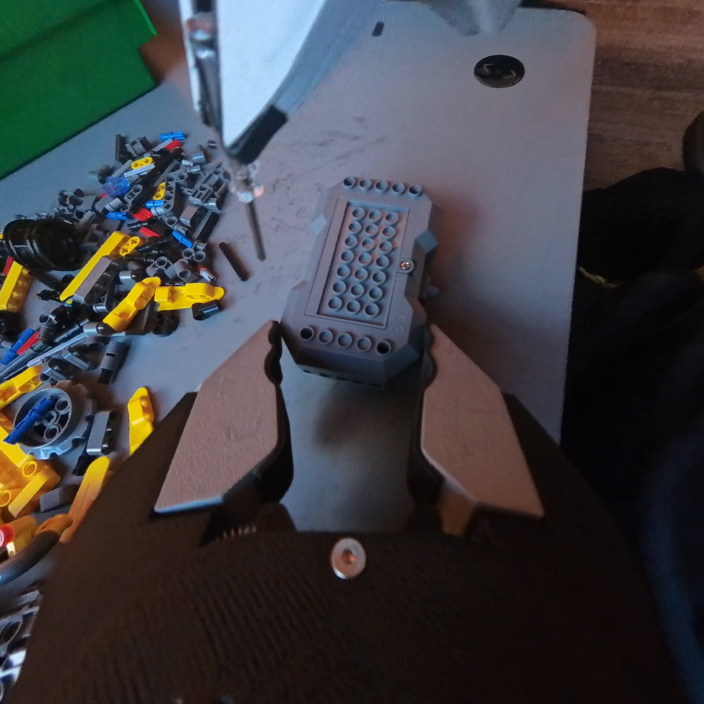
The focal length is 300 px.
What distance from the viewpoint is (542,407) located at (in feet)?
0.476

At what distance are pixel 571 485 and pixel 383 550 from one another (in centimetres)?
4.5

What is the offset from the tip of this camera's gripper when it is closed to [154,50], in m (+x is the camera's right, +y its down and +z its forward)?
(-0.172, -0.247, 0.104)

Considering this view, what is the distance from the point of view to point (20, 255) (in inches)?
6.69

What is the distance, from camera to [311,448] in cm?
14.8

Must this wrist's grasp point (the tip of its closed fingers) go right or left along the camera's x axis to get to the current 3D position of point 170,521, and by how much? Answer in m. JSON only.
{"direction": "left", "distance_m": 0.036}

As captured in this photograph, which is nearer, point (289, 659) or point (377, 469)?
point (289, 659)

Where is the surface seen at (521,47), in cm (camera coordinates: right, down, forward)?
(12.8, -23.0, 22.3)

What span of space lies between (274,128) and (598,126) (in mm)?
1499

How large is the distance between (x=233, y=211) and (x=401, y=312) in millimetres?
147

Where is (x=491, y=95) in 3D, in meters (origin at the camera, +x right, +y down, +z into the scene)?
(0.100, -0.183, 0.211)

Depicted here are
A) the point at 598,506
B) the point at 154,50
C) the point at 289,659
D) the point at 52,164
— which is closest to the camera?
the point at 289,659

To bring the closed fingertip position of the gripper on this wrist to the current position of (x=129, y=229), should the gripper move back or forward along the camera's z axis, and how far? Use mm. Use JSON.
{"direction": "forward", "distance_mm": 43}

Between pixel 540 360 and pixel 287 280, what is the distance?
5.78 inches

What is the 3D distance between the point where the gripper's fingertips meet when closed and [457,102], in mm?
189

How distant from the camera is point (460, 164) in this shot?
0.638ft

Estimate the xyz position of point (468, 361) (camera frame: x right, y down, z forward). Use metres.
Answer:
(0.041, 0.003, 0.104)

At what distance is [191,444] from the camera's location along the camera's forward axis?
0.074 m

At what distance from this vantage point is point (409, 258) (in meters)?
0.131

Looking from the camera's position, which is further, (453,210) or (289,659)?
(453,210)

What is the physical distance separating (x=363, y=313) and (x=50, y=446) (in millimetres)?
167

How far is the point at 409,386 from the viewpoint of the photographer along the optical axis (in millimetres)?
154

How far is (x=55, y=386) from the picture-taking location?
156mm

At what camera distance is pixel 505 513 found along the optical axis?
60 millimetres

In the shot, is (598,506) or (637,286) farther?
(637,286)

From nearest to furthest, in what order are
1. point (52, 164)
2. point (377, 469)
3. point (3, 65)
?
1. point (377, 469)
2. point (3, 65)
3. point (52, 164)

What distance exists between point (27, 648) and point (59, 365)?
0.556 ft
